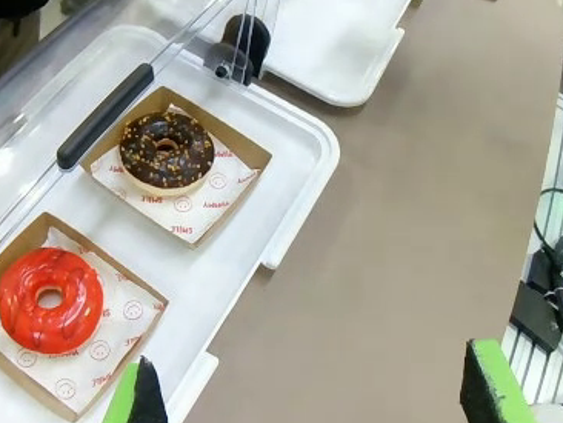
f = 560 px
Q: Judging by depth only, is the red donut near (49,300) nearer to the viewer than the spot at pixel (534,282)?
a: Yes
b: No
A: a
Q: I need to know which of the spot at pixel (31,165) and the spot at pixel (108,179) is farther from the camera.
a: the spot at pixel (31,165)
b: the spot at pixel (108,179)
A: b
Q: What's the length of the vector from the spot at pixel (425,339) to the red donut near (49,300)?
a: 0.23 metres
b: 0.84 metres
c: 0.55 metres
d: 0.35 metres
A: d
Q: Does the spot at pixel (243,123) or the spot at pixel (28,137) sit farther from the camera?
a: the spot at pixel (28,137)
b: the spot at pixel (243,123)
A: b
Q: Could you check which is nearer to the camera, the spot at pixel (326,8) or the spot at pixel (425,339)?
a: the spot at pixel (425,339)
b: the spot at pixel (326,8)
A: a
